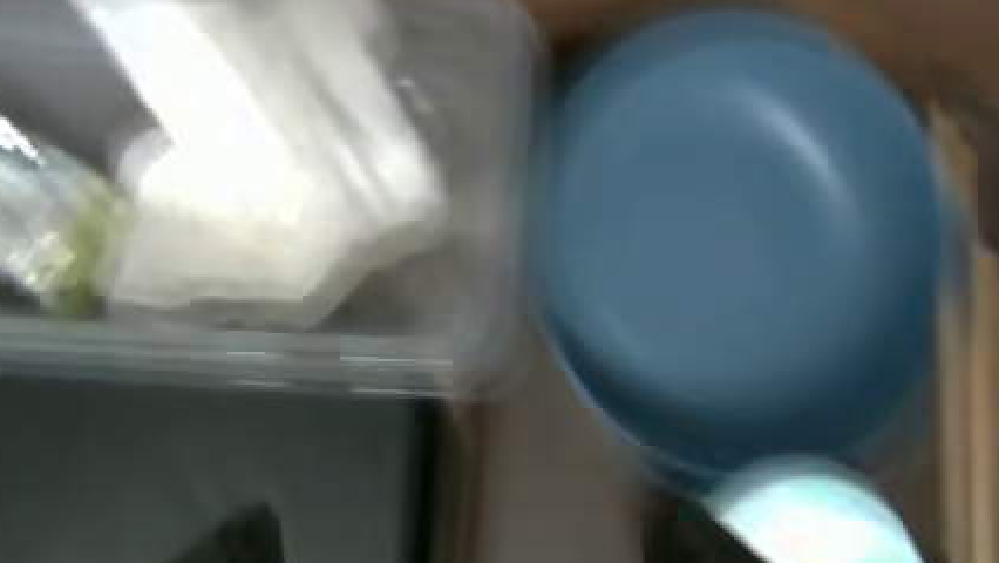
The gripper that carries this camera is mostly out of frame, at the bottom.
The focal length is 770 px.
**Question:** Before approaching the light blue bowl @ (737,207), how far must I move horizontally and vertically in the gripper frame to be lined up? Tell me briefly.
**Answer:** Go 5.4 inches right and 2.6 inches down.

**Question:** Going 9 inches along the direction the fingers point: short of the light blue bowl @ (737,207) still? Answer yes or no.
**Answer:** Yes.

